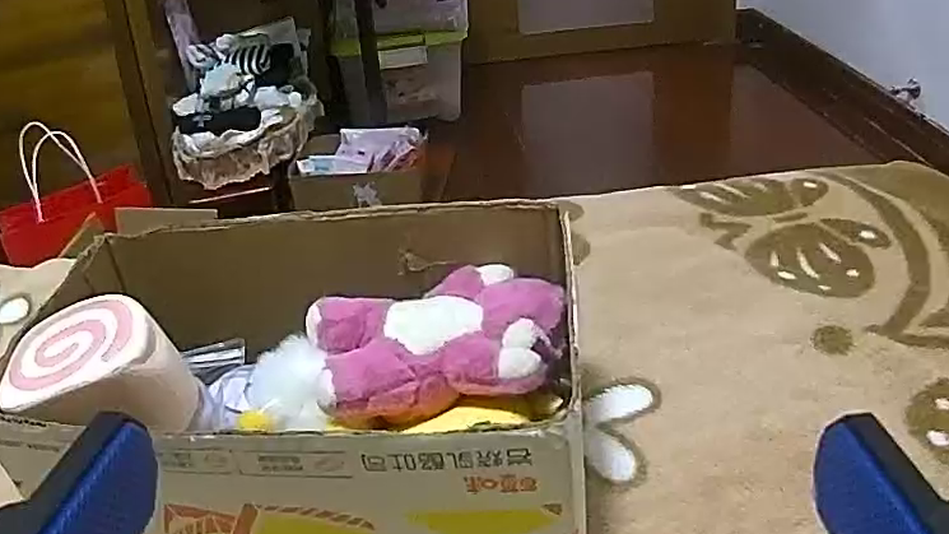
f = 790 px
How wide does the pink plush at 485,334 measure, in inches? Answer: approximately 1.9in
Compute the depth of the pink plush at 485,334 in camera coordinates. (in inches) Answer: approximately 12.9in
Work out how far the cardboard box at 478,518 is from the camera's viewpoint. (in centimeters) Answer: approximately 25.8cm
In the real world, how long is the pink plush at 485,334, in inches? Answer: approximately 4.1in
